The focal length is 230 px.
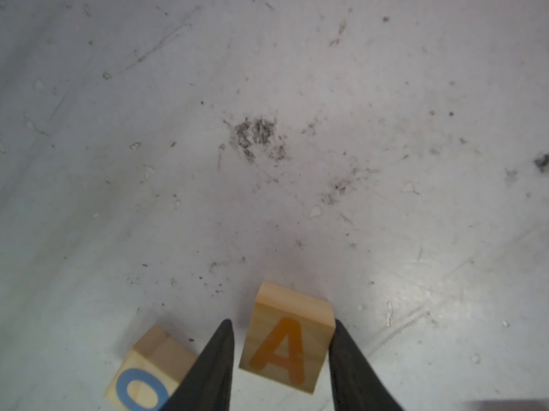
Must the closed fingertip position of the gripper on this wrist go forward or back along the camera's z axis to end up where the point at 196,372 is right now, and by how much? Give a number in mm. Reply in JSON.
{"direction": "back", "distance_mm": 26}

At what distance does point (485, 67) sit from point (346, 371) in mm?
101

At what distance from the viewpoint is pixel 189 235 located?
9.9 cm

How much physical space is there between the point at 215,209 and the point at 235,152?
23mm

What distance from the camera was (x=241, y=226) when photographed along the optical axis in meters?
0.10

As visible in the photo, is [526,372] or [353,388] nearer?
[353,388]

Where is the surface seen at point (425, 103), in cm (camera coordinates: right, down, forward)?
(5.2, -3.3, 7.6)

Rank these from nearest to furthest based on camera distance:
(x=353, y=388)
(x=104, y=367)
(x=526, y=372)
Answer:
(x=353, y=388)
(x=526, y=372)
(x=104, y=367)

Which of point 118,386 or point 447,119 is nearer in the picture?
point 447,119

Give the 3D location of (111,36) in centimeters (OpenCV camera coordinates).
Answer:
(-6.1, -6.0, 8.9)

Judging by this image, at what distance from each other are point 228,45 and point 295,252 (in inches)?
3.02

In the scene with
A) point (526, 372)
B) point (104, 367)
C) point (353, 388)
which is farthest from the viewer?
point (104, 367)

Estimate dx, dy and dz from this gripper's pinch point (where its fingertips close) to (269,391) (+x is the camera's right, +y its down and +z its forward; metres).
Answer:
(-0.006, 0.031, 0.012)

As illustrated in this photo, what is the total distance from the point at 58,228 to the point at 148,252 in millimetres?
44

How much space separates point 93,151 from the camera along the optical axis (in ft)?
0.33

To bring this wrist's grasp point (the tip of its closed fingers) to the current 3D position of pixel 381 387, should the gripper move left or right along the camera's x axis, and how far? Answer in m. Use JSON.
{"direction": "right", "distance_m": 0.025}

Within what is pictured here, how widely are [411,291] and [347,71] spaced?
3.18 inches

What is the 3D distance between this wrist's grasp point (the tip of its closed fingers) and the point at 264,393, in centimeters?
3.5

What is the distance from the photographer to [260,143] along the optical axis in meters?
0.09

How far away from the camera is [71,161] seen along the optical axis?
0.335ft

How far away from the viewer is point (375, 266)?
89mm

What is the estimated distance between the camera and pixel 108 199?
10.3cm

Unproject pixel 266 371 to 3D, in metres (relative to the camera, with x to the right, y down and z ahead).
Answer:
(-0.003, 0.059, 0.089)

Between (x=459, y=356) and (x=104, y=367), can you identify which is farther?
(x=104, y=367)

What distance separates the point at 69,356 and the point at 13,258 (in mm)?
54

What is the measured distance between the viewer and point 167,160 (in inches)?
3.74

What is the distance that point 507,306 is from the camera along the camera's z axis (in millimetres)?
84
